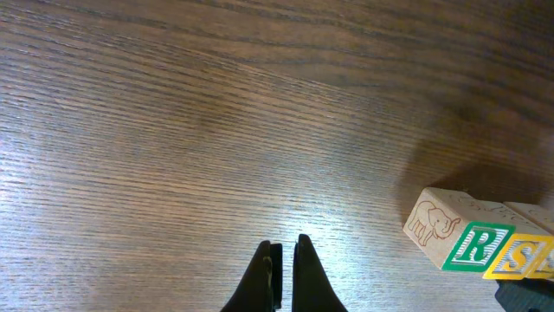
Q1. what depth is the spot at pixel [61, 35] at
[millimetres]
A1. 92

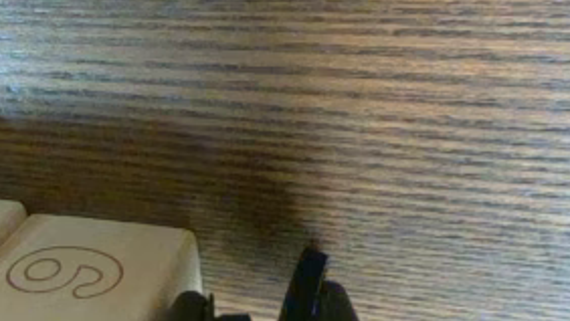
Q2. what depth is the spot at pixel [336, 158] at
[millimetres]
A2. 95

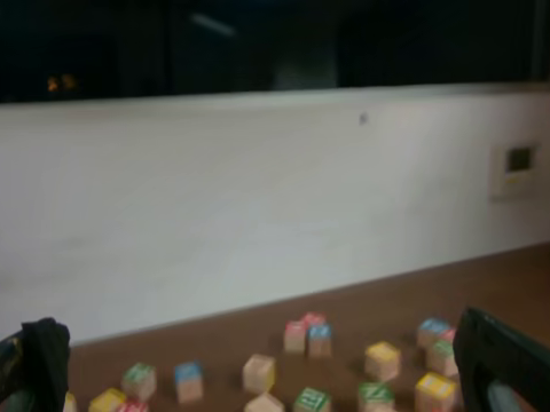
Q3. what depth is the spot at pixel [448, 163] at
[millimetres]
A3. 824

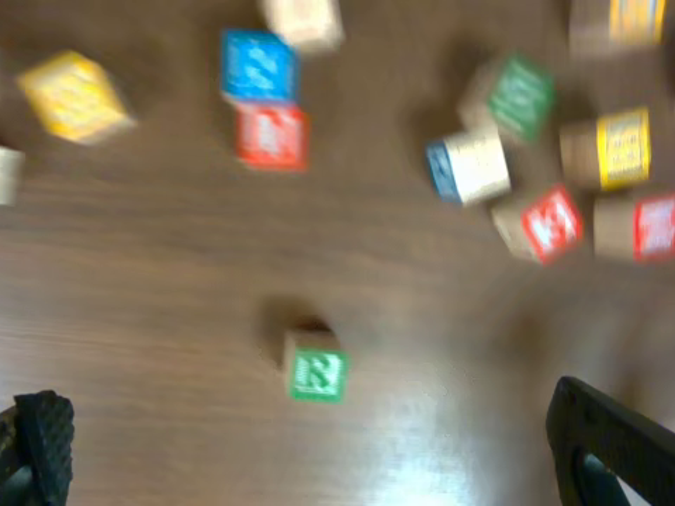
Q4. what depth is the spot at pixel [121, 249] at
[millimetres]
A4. 251

